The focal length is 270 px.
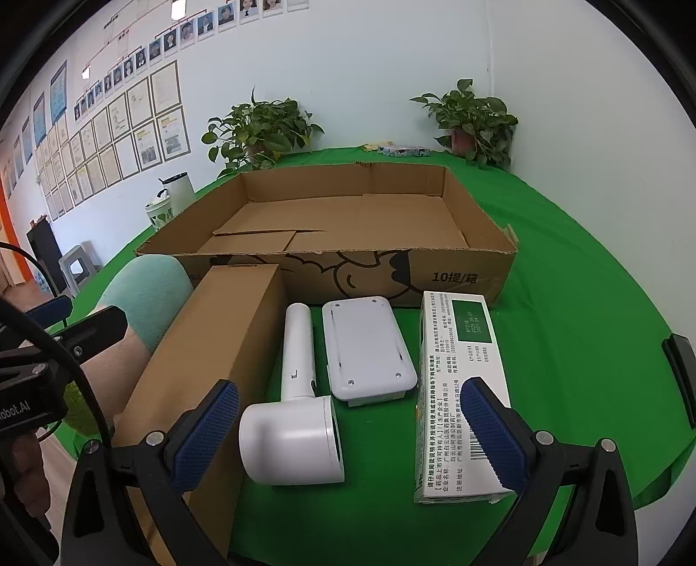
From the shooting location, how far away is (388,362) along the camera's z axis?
233 mm

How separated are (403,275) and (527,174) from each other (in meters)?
0.880

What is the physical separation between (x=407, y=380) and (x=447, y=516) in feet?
0.422

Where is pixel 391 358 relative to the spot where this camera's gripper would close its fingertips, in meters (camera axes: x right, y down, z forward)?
(0.040, 0.017, 0.107)

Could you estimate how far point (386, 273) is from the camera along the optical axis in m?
0.290

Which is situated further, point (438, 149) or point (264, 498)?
point (438, 149)

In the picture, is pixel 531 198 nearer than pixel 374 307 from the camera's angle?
No

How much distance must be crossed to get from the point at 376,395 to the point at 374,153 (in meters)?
1.186

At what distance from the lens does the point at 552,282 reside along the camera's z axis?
0.362 metres

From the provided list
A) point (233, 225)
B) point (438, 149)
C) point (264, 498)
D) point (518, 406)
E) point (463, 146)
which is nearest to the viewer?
point (264, 498)

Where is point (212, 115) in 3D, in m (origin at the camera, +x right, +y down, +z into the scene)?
(-0.843, -1.163, 1.226)

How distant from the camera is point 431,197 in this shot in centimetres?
58.9

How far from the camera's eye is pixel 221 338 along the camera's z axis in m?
0.217

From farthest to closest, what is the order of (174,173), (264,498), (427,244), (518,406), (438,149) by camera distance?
(174,173)
(438,149)
(427,244)
(518,406)
(264,498)

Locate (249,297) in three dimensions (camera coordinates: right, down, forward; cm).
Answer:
(-9.7, -0.2, 25.6)

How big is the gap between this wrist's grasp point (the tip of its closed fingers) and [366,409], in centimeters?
12.5

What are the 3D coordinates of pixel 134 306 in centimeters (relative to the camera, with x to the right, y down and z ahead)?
(-21.1, 0.7, 20.4)

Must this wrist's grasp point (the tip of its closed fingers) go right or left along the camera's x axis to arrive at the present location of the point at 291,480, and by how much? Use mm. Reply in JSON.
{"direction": "left", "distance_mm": 40}

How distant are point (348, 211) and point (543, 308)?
0.418m

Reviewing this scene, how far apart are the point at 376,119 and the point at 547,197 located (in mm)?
966

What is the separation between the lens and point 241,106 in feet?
3.475

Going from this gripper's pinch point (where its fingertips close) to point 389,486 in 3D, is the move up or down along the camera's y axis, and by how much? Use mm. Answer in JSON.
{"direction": "down", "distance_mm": 117}

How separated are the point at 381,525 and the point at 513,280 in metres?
0.383

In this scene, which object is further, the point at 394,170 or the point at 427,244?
the point at 394,170

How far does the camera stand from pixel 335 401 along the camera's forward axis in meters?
0.241

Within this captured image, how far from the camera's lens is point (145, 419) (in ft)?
0.495

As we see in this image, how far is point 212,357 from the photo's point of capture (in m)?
0.200
